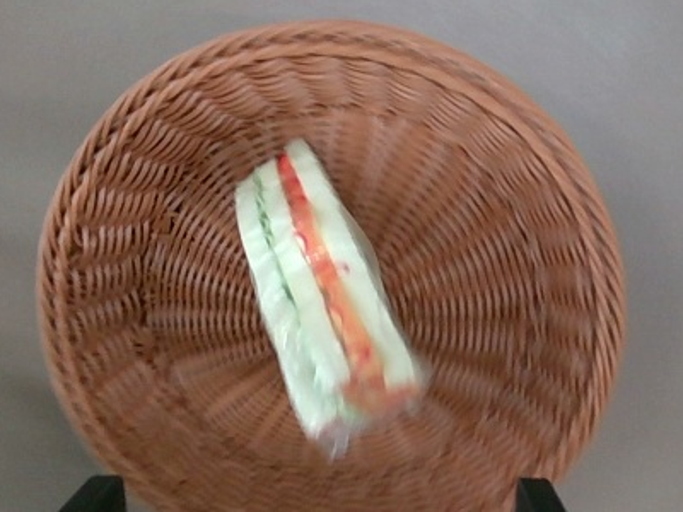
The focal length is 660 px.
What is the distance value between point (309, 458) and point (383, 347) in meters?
0.166

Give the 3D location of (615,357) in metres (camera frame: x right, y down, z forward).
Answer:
(0.137, 0.051, 0.322)

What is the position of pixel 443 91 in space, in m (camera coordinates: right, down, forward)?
(0.047, -0.075, 0.303)

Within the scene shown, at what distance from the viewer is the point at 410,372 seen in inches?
10.14

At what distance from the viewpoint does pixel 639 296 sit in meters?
0.369

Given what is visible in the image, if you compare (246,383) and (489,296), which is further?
(246,383)

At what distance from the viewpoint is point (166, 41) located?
0.354 metres

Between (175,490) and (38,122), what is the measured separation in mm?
217

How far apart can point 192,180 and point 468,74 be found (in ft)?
0.515

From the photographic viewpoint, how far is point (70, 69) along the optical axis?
0.362 metres

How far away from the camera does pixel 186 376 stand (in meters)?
0.390

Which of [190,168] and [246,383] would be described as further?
[246,383]

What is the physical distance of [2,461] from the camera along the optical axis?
436mm

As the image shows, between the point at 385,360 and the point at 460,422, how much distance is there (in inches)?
5.78

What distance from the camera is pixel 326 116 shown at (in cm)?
34.5

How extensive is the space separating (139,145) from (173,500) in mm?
194

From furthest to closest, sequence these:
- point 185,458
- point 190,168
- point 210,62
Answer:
1. point 185,458
2. point 190,168
3. point 210,62

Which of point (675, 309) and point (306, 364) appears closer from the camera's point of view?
point (306, 364)

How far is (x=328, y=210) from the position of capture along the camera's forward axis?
0.306 m

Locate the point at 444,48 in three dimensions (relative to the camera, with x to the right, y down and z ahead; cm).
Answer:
(4.6, -9.2, 29.3)

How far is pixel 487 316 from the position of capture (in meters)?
0.364

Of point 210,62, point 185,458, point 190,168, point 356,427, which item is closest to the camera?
point 356,427

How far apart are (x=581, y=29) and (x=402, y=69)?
10.7 centimetres
